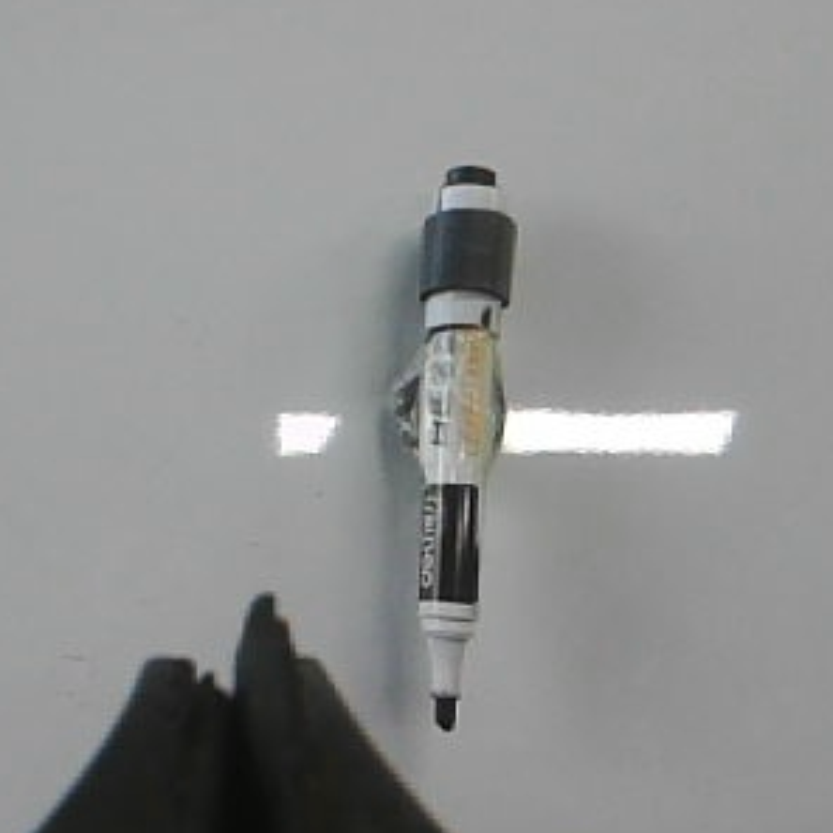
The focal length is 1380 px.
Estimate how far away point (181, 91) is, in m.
0.370
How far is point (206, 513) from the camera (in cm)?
35.9
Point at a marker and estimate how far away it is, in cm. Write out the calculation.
Pixel: (471, 237)
Opposite edges: (433, 715), (468, 167)
Apparent size = √((468 - 433)² + (715 - 167)²) = 549 px
Physical size ≈ 13.9 cm
Distance from the camera = focal length · physical size / apparent size = 1380 · 13.9 / 549 = 34.9 cm
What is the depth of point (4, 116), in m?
0.367
